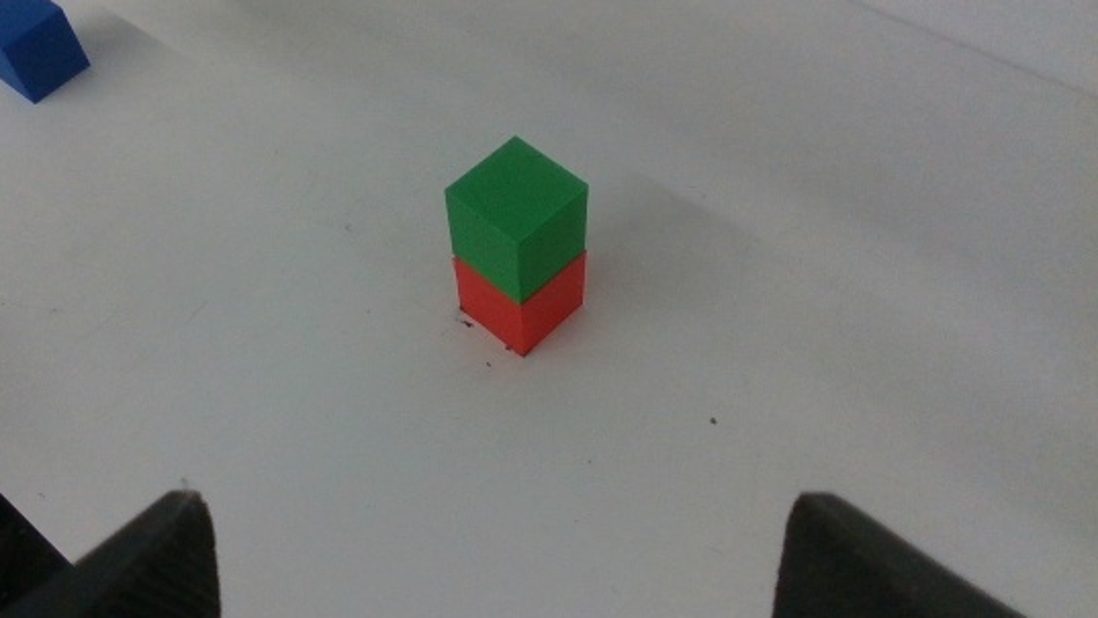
> Consider two statements: the green cube at (518,199) is to the right of the blue cube at (23,33), and the green cube at (518,199) is to the left of the blue cube at (23,33). Which statement holds, the second claim or the first claim? Format: JSON
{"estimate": "the first claim"}
> Numbering them 1 and 2 from the left in this photo, which gets number 1, the blue cube at (23,33) or the green cube at (518,199)? Format: JSON
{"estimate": "the blue cube"}
